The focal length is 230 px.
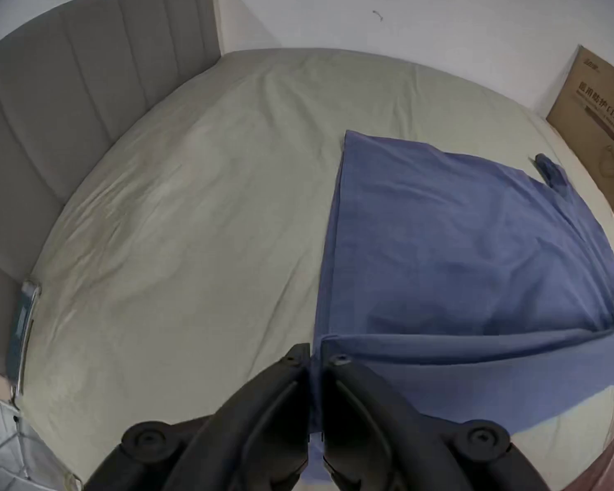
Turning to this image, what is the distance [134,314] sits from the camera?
0.586 feet

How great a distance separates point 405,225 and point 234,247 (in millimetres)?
173

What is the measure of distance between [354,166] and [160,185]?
0.25 m

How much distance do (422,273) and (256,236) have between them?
16.1cm

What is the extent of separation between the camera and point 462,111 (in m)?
0.42

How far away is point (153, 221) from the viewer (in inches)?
9.28

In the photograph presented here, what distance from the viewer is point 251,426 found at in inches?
2.07

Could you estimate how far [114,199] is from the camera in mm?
260

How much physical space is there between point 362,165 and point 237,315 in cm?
22.5

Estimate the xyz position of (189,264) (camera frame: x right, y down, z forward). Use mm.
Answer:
(-113, 17, 208)

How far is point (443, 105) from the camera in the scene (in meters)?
0.42

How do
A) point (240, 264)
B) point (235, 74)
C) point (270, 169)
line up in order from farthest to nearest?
point (235, 74), point (270, 169), point (240, 264)

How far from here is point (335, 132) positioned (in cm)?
32.1

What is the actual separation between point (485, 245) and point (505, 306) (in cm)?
7.6

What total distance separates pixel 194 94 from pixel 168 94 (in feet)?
0.40

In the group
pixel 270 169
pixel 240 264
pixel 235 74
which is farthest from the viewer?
pixel 235 74

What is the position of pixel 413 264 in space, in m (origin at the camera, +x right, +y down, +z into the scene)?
(0.101, 0.018, 0.207)

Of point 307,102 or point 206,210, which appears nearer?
point 206,210

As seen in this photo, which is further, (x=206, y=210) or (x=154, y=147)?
(x=154, y=147)

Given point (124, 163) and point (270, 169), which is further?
point (124, 163)

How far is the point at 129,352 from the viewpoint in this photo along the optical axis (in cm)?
15.9

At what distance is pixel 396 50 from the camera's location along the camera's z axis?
0.64 metres

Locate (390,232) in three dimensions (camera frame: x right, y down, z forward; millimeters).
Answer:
(84, -13, 225)
